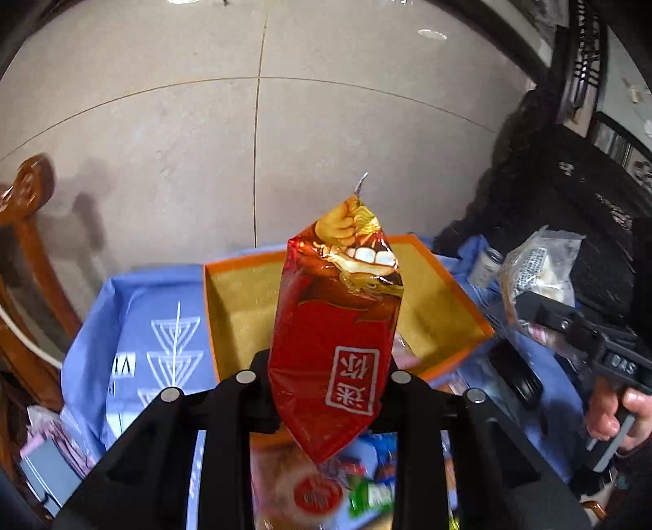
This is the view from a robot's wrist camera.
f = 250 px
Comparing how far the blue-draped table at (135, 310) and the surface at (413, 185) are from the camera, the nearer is the blue-draped table at (135, 310).
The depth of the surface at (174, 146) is 27.3 centimetres.
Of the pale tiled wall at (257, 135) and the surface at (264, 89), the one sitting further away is the pale tiled wall at (257, 135).
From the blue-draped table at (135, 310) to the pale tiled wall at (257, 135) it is 34.9 centimetres.
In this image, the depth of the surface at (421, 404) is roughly 6.3 centimetres.
